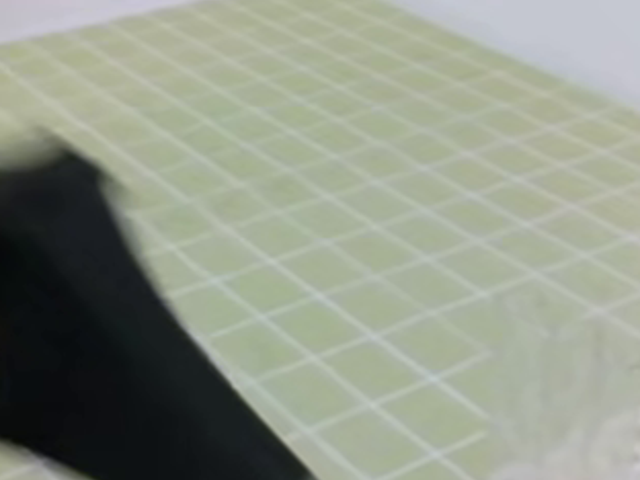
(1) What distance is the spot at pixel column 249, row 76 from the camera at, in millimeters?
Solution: About 945 millimeters.
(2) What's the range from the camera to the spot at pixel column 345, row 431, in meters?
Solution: About 0.565 meters.
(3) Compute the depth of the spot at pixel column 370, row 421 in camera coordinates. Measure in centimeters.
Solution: About 57.3 centimeters.
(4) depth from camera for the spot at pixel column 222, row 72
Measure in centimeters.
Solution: About 95.1 centimeters.
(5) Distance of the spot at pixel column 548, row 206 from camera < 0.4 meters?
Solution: No.
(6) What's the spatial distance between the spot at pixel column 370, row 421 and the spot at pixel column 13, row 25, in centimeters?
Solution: About 61.9 centimeters.
